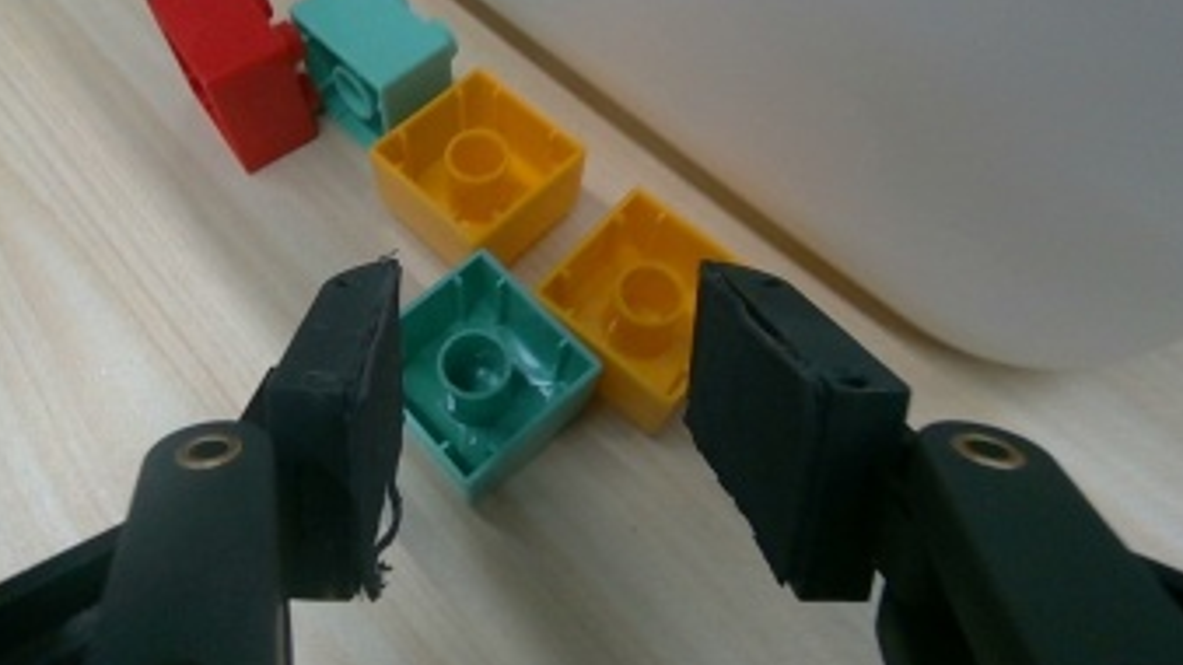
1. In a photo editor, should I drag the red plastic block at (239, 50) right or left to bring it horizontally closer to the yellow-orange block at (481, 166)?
Right.
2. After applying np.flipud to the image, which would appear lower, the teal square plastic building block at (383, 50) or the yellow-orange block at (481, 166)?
The teal square plastic building block.
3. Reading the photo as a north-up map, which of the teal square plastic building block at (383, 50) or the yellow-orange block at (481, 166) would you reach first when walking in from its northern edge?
The teal square plastic building block.
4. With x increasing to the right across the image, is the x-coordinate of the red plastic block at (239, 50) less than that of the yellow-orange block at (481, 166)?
Yes.
